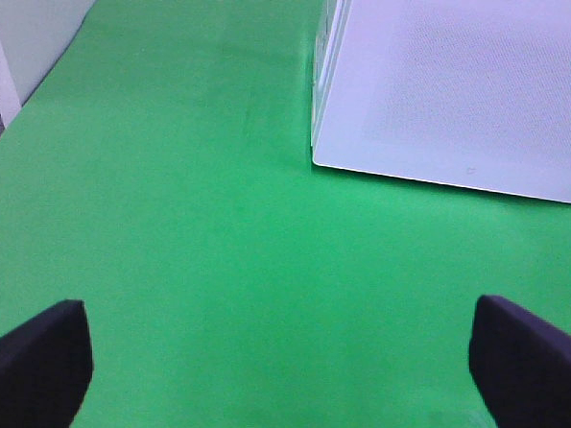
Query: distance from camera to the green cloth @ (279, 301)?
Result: The depth is 419 mm.
